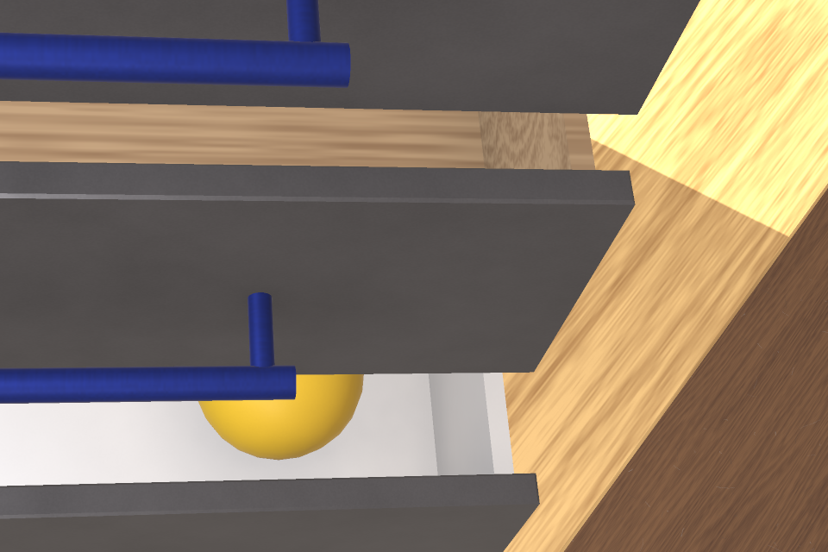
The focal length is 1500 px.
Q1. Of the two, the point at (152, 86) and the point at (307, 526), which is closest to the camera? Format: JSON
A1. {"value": "point at (152, 86)"}

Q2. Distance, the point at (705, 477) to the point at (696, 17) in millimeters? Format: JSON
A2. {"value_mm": 725}

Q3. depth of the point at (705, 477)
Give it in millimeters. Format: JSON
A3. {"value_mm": 1640}

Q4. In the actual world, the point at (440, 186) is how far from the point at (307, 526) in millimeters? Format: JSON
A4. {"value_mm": 174}

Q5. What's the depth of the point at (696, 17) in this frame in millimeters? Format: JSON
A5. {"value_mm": 1046}

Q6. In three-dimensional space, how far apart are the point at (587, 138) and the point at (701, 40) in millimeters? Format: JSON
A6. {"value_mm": 576}

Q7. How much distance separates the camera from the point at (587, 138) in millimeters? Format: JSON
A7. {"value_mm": 492}

